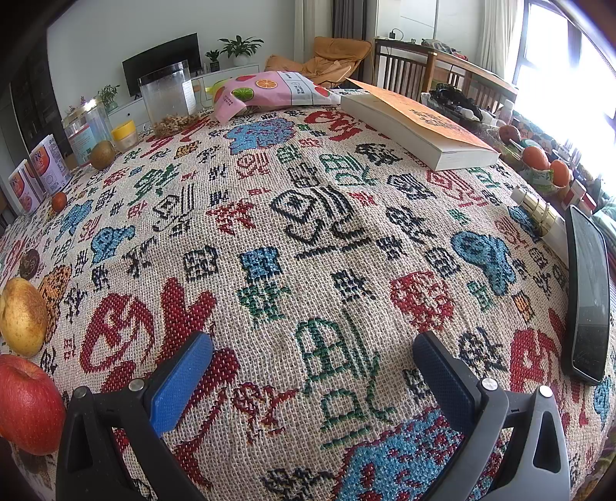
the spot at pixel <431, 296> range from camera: 12 centimetres
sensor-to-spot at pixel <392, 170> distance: 20 centimetres
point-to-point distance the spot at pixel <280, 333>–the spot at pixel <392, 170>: 17 centimetres
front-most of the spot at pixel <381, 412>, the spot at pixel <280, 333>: the spot at pixel <381, 412>
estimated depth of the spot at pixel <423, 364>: 9 centimetres
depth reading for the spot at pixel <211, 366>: 10 centimetres
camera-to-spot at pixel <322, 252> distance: 14 centimetres
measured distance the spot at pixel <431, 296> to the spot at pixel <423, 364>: 4 centimetres
